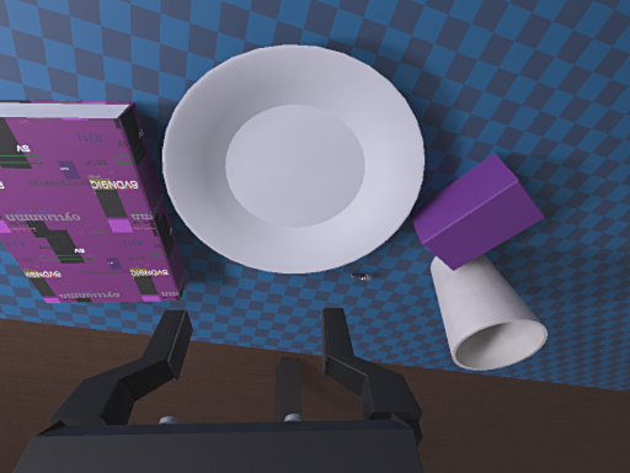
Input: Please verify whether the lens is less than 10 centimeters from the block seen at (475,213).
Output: No.
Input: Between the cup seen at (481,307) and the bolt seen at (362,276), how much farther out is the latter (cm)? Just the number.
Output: 8.6
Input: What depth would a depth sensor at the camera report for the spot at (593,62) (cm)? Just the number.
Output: 26.4
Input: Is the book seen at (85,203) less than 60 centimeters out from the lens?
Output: Yes.
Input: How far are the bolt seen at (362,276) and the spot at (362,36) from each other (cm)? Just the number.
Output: 24.1
